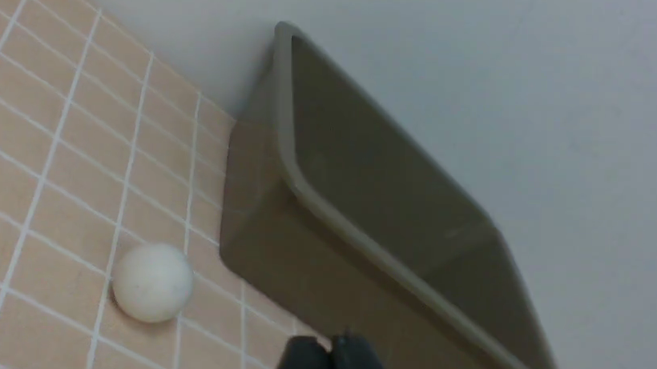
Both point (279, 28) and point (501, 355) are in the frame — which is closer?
point (501, 355)

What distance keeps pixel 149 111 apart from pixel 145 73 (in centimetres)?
4.6

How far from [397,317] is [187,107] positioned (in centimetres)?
23.5

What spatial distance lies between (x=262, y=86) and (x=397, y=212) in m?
0.178

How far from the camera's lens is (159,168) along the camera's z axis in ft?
1.582

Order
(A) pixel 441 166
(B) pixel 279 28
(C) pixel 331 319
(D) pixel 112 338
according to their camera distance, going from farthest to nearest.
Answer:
(A) pixel 441 166 > (B) pixel 279 28 > (C) pixel 331 319 > (D) pixel 112 338

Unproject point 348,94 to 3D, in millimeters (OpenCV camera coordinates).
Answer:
(16, -73, 584)

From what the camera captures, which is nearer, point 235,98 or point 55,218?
point 55,218

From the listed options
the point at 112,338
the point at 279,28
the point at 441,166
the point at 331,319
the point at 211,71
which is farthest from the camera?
the point at 441,166

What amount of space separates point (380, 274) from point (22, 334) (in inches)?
8.58

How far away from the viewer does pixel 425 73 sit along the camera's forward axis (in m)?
0.604

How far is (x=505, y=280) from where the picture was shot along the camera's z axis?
625mm

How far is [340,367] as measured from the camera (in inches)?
3.96

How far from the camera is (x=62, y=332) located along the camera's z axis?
32.8 centimetres

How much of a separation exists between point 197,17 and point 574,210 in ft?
1.303

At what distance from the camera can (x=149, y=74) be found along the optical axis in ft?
1.808

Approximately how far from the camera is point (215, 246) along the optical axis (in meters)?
0.475

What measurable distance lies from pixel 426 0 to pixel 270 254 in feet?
0.808

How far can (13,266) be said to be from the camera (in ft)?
1.079

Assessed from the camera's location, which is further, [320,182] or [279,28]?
[320,182]

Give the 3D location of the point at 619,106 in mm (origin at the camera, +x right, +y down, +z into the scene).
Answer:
(252, -68, 636)

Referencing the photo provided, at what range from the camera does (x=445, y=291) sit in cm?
65.3

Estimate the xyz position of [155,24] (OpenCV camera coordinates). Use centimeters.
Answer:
(-13.4, -12.4, 56.4)
